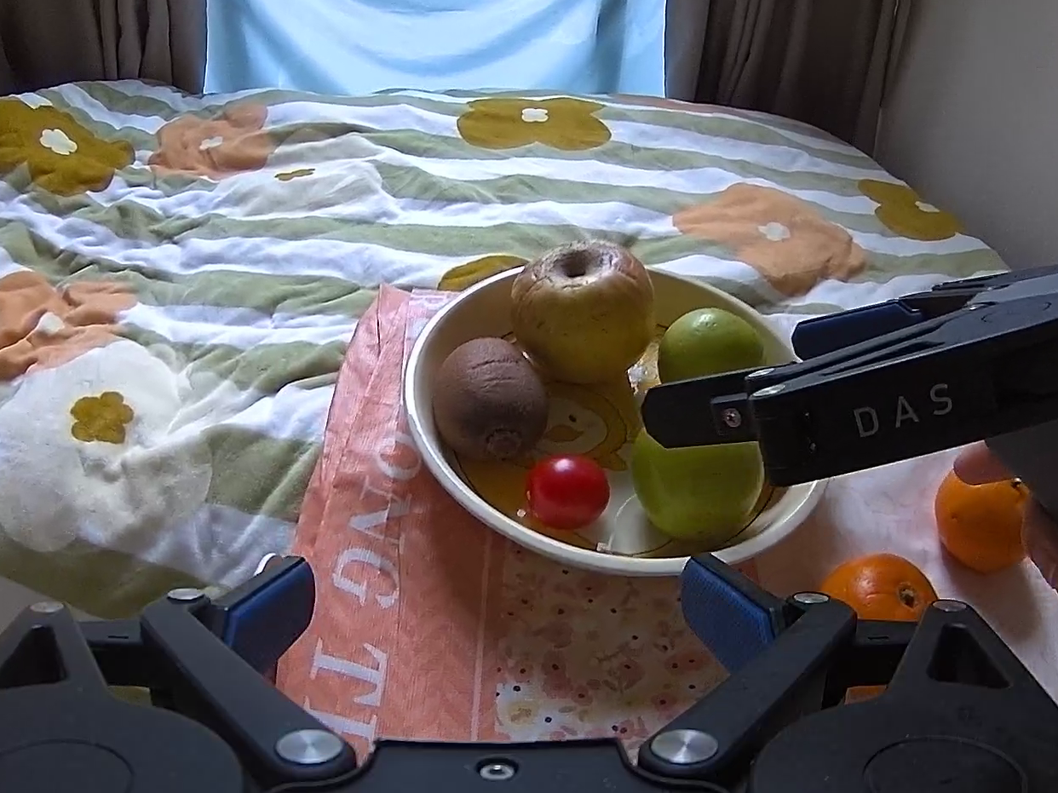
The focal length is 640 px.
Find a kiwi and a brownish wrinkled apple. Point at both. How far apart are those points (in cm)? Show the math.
Kiwi: at (489, 402), depth ≈ 26.3 cm
Brownish wrinkled apple: at (583, 298), depth ≈ 27.7 cm
Difference in the image plane ≈ 6.3 cm
Depth difference = 27.7 − 26.3 = 1.4 cm
Total distance = √(difference in the image plane² + depth difference²) = √(6.3² + 1.4²) = 6.5 cm
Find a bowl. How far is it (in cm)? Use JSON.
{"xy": [593, 422], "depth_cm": 30.1}
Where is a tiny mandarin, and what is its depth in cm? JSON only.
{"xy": [976, 518], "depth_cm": 22.7}
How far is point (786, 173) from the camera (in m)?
0.971
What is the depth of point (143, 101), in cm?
107.0
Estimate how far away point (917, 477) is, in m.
0.285
